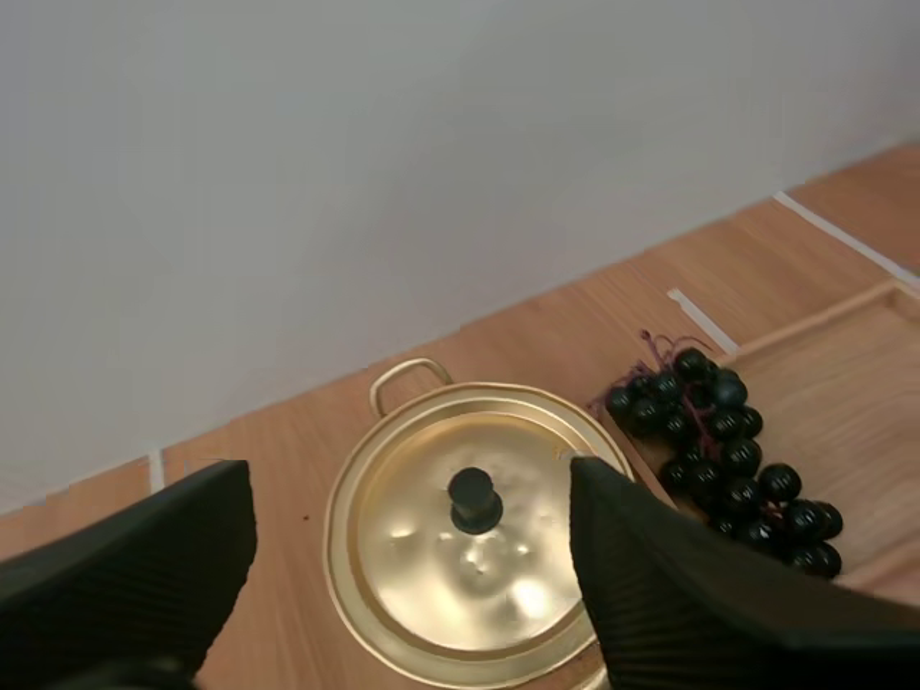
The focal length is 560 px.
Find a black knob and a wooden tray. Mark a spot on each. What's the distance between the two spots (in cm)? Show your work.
Black knob: at (477, 509), depth: about 27.4 cm
Wooden tray: at (831, 380), depth: about 38.8 cm
Offset across the image: about 25.5 cm
Depth offset = 38.8 - 27.4 = 11.4 cm
Distance = sqrt(offset across the image^2 + depth offset^2) = sqrt(25.5^2 + 11.4^2) = 27.9 cm
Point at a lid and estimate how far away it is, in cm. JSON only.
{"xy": [452, 575], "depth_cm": 27.8}
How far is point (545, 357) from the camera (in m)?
0.454
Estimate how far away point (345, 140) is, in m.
0.342
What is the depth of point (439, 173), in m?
0.382
